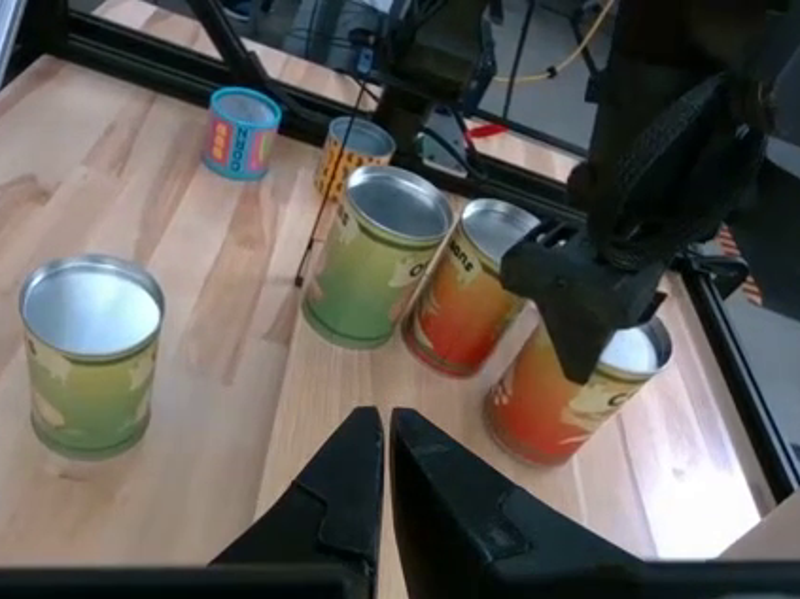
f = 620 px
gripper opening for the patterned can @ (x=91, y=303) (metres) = 0.06
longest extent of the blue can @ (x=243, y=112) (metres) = 0.08
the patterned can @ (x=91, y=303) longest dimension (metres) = 0.11
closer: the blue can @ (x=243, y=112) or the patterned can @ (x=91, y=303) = patterned can
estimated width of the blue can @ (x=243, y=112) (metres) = 0.06
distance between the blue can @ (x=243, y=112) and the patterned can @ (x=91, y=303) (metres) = 0.30
